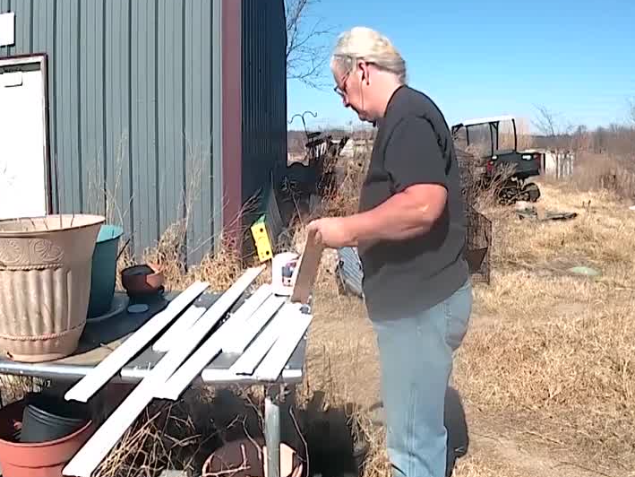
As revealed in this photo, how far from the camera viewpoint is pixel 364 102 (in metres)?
2.15

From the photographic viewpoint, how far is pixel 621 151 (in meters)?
20.4

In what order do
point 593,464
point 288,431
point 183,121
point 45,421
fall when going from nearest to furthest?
1. point 45,421
2. point 288,431
3. point 593,464
4. point 183,121

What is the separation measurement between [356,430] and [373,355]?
1.52m

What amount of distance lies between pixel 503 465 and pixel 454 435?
0.35m

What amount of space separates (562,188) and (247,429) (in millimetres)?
19774

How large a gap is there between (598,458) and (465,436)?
2.11 ft

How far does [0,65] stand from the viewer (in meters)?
6.89

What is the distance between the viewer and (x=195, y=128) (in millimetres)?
6054

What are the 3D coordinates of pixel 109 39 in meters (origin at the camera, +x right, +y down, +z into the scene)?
(-1.95, -1.86, 6.32)

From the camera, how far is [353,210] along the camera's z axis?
791 cm

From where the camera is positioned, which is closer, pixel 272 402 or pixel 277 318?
pixel 272 402

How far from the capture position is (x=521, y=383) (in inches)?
170

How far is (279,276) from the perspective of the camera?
9.63ft

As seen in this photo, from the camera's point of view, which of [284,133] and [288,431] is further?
[284,133]

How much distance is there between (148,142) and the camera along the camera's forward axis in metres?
6.23

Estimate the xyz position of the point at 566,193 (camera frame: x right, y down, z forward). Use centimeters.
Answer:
(706, -128, 2002)

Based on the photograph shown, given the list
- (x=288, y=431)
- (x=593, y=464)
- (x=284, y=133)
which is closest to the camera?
(x=288, y=431)

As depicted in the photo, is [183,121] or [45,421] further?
[183,121]

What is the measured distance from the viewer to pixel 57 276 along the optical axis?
6.98ft

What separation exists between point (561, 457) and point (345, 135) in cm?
983

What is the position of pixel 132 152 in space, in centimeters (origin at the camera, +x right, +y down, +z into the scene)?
(-174, -81, 632)

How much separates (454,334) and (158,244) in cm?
449
